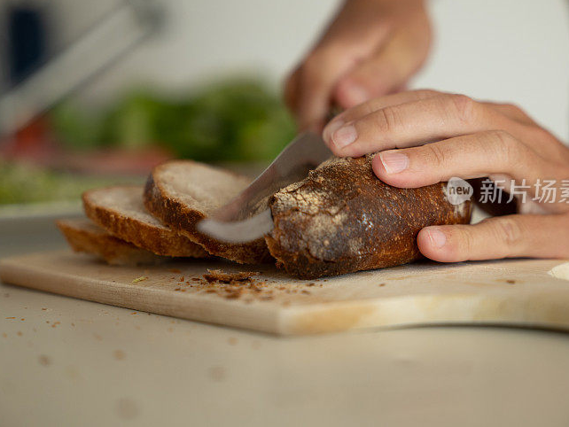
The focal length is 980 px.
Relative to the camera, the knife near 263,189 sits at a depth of 0.750 m.
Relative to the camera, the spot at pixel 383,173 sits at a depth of 0.725 m.
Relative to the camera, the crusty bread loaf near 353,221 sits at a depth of 0.701 m.
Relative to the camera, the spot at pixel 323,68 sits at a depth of 1.040 m.
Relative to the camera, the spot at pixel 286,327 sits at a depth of 0.630 m.
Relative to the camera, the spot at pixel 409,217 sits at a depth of 0.730 m.
